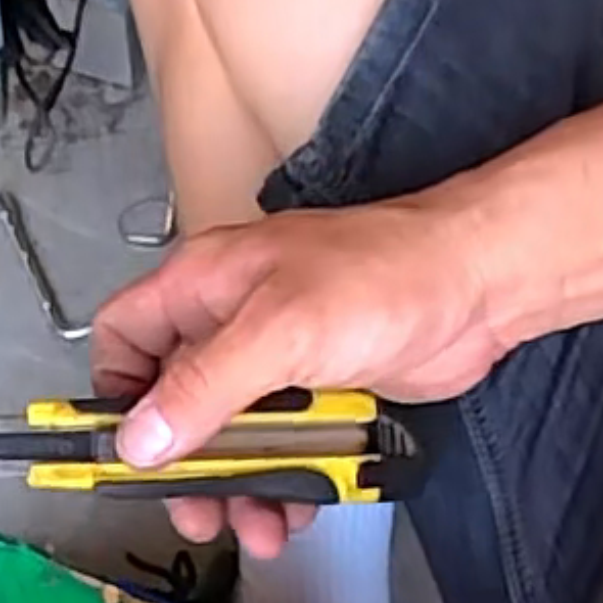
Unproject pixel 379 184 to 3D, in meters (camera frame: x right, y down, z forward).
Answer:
(0.029, -0.044, 0.469)

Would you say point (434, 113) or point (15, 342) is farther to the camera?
point (15, 342)

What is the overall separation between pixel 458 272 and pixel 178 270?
0.302ft

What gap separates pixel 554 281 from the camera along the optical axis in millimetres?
381

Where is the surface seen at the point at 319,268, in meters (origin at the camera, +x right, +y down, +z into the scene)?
(0.005, -0.009, 0.357)

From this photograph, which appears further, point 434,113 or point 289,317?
point 434,113

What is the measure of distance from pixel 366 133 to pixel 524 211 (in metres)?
0.105

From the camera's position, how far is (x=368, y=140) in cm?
46.2

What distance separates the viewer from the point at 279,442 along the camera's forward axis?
41.4 cm

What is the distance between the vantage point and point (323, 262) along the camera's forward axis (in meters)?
0.359

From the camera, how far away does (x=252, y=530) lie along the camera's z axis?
401 mm

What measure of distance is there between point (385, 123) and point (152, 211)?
0.422 meters

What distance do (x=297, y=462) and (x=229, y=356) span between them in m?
0.066

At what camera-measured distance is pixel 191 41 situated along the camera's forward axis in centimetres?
51.7

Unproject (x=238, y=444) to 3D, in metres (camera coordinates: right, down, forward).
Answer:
(-0.022, 0.049, 0.408)

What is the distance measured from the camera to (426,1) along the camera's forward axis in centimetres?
45.0

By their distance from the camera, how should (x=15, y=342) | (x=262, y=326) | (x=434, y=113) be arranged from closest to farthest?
1. (x=262, y=326)
2. (x=434, y=113)
3. (x=15, y=342)

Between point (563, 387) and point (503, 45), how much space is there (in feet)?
0.414

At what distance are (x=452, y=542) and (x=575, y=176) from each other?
0.184 m

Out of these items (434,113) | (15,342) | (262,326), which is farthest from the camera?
(15,342)

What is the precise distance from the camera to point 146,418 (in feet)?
1.221

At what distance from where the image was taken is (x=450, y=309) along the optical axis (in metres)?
0.368

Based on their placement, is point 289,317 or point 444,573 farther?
point 444,573
